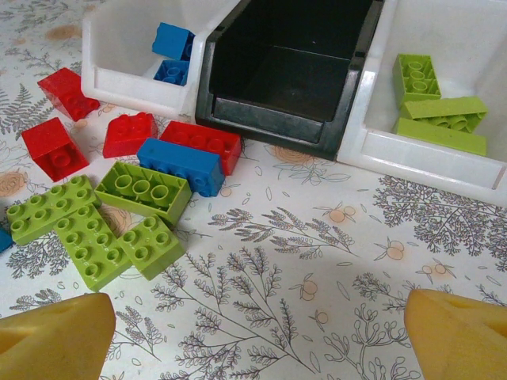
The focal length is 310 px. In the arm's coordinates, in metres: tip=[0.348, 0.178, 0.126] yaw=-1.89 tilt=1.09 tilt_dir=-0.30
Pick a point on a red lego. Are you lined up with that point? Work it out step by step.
Red lego: pixel (60, 86)
Where the gripper would land if lowered straight down: (267, 362)
Gap right in the image ≈ -0.187 m
Gap up in the image ≈ 0.229 m
Image right, in the arm's axes = (cos(yaw), sin(yaw)) = (cos(-1.89), sin(-1.89)) = (-0.314, -0.949)
Image up, in the arm's axes = (-sin(yaw), cos(yaw)) = (0.949, -0.314)
Move = gap right × image right + gap up × image up = -0.187 × (-0.314, -0.949) + 0.229 × (0.949, -0.314) = (0.276, 0.106) m
Goal = tip + move = (0.348, 0.178) + (0.276, 0.106) = (0.624, 0.284) m
Length of the move = √(0.276² + 0.106²) = 0.296 m
Lined up (within 0.02 m)? 0.296 ≥ 0.02, so no
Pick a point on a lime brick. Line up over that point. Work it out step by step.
Lime brick: pixel (32, 218)
Where the gripper would land if lowered straight down: (267, 362)
Gap right in the image ≈ -0.175 m
Gap up in the image ≈ 0.098 m
Image right, in the arm's axes = (cos(yaw), sin(yaw)) = (cos(-1.89), sin(-1.89)) = (-0.314, -0.949)
Image up, in the arm's axes = (-sin(yaw), cos(yaw)) = (0.949, -0.314)
Move = gap right × image right + gap up × image up = -0.175 × (-0.314, -0.949) + 0.098 × (0.949, -0.314) = (0.148, 0.135) m
Goal = tip + move = (0.348, 0.178) + (0.148, 0.135) = (0.496, 0.313) m
Length of the move = √(0.148² + 0.135²) = 0.200 m
Already lined up (within 0.02 m)? 0.200 ≥ 0.02, so no
